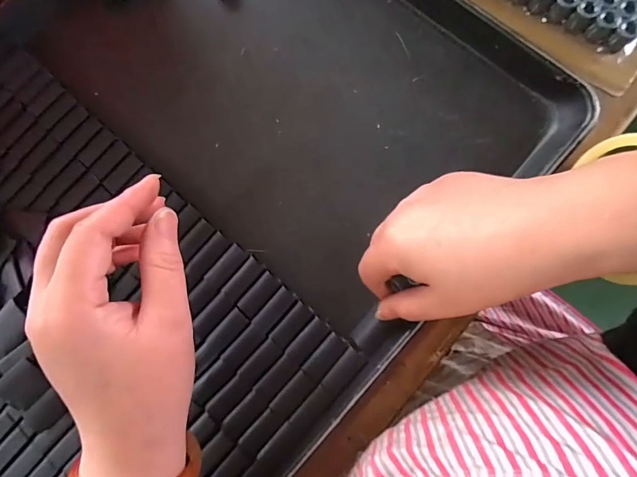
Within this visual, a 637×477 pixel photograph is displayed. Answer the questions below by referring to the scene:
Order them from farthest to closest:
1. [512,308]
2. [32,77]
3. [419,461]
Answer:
1. [512,308]
2. [32,77]
3. [419,461]

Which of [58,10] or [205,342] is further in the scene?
[58,10]

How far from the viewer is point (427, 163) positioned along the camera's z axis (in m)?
0.29

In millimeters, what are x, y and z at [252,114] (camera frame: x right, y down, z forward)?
(-51, -96, 305)

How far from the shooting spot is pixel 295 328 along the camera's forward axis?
275 millimetres

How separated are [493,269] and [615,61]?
0.21 metres

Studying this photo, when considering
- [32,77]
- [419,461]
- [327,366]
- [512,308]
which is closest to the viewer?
[419,461]

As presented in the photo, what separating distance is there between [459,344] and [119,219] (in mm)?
318

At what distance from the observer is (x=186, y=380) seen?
20.3 centimetres

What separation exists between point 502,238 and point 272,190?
6.43 inches

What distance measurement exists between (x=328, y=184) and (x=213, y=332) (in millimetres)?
131

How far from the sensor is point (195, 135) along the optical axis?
303mm

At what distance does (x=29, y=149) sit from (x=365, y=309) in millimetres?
277

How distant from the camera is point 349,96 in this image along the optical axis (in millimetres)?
301

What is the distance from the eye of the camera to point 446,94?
0.29 m

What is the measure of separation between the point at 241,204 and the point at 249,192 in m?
0.01

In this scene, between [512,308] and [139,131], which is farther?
[512,308]

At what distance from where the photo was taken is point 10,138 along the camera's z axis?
11.79 inches

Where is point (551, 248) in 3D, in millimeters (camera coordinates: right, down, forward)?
(102, 4, 181)

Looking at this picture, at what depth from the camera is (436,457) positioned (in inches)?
7.53

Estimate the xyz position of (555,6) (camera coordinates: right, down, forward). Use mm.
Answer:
(163, -161, 276)

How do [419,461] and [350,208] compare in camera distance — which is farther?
[350,208]

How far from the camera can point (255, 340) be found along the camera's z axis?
0.28m
